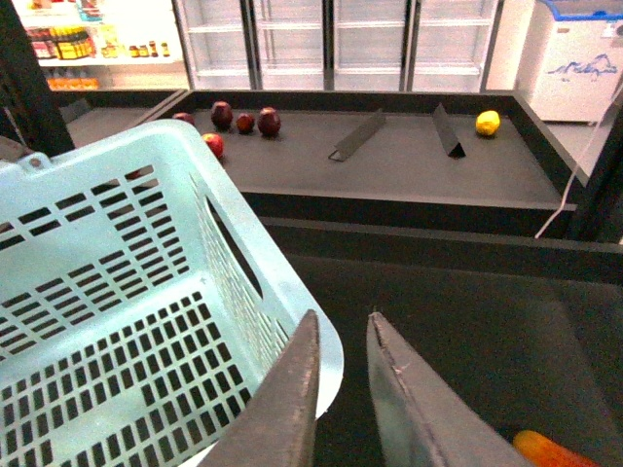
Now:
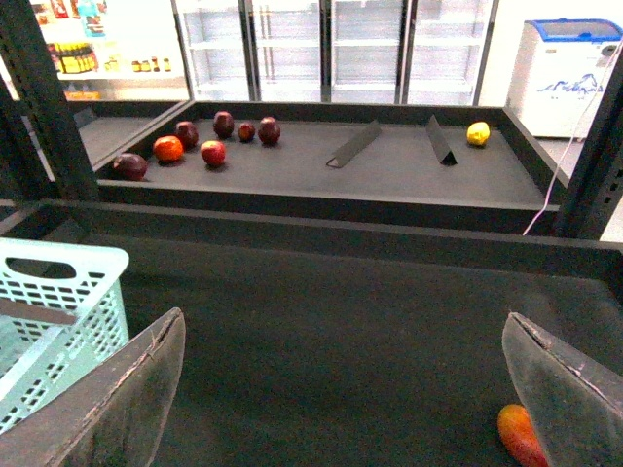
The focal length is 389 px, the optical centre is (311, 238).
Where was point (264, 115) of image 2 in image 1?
[263, 105]
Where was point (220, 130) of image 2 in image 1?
[218, 122]
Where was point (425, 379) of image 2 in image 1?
hidden
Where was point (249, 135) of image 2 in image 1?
[249, 127]
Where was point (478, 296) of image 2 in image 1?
[489, 304]
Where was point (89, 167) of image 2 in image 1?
hidden
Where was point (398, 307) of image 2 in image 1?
[405, 317]
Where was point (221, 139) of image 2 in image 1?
[219, 131]
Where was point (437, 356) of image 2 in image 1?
[446, 372]
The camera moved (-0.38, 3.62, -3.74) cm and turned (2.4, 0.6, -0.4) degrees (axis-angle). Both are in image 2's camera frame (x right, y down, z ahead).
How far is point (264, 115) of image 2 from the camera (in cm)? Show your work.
Same point in image 1: (263, 105)
Lens distortion: small
Without the rotation = (263, 105) rotated by (-2.4, -0.6, 0.4) degrees = (260, 122)
Shift in y = 122 − 115 = 7 px, too small to triangulate
Depth ≈ 154.3 cm
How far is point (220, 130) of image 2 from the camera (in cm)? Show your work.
Same point in image 1: (218, 122)
Lens distortion: small
Without the rotation = (218, 122) rotated by (-2.4, -0.6, 0.4) degrees = (216, 139)
Shift in y = 139 − 130 = 9 px, too small to triangulate
Depth ≈ 137.5 cm
